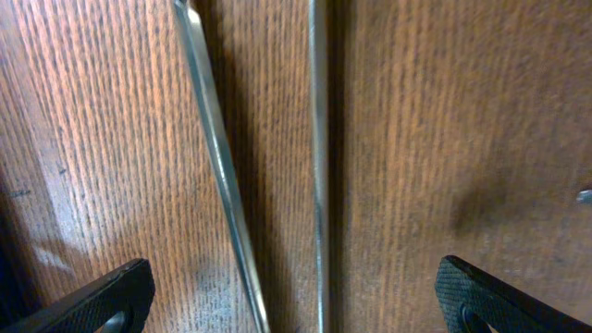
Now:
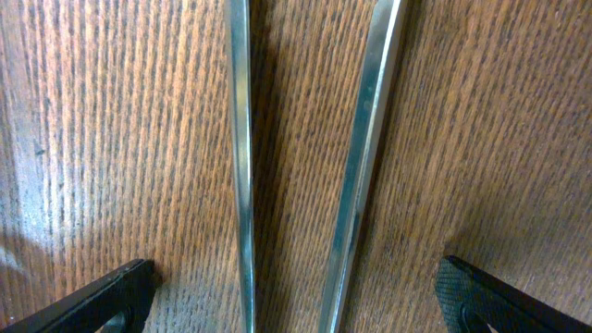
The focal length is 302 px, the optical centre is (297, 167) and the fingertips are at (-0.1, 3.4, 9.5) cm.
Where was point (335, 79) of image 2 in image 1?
[287, 71]
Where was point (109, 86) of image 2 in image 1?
[104, 109]
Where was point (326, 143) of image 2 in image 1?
[291, 129]
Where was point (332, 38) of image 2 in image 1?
[277, 36]
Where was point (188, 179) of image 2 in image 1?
[181, 177]
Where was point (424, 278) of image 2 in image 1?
[406, 238]
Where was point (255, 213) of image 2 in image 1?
[243, 199]
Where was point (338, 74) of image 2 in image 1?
[288, 67]
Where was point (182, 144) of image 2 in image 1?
[171, 147]
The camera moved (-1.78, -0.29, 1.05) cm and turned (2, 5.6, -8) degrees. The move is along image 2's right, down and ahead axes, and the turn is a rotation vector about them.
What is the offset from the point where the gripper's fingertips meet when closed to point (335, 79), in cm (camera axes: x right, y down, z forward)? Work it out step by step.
In image 1: (287, 71)
Lens distortion: small
Corrected for the turn = (287, 71) rotated by (-2, -5.6, 8) degrees = (270, 79)
Parallax in x = 270 - 335 = -65 px
Pixels from centre = 270 - 297 = -27 px
Depth = (focal length × move right - pixels from centre × move ahead) / parallax = (302 × (-1.78) - (-27) × 1.05) / (-65) = (-537.56 - (-28.35)) / (-65) = -509.21 / (-65) = 7.8 cm
Right of the camera = (x - centre x) × depth / focal length = (335 - 297) × 7.8 / 302 = 1.0 cm
Down from the camera = (y - centre y) × depth / focal length = (79 - 167) × 7.8 / 302 = -2.3 cm
Offset = (right, down, depth) - fingertips = (1.0, -2.3, 7.8) - (-0.1, 3.4, 9.5) = (1.1, -5.7, -1.7) cm
Would closing now pinch that exact spot? no
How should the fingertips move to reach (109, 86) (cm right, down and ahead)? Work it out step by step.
In image 1: (104, 109)
Lens distortion: small
Corrected for the turn = (104, 109) rotated by (-2, -5.6, 8) degrees = (72, 86)
Parallax in x = 72 - 109 = -37 px
Pixels from centre = 72 - 297 = -225 px
Depth = (focal length × move right - pixels from centre × move ahead) / parallax = (302 × (-1.78) - (-225) × 1.05) / (-37) = (-537.56 - (-236.25)) / (-37) = -301.31 / (-37) = 8.1 cm
Right of the camera = (x - centre x) × depth / focal length = (109 - 297) × 8.1 / 302 = -5.0 cm
Down from the camera = (y - centre y) × depth / focal length = (86 - 167) × 8.1 / 302 = -2.2 cm
Offset = (right, down, depth) - fingertips = (-5.0, -2.2, 8.1) - (-0.1, 3.4, 9.5) = (-4.9, -5.6, -1.4) cm
Would closing now pinch that exact spot? no
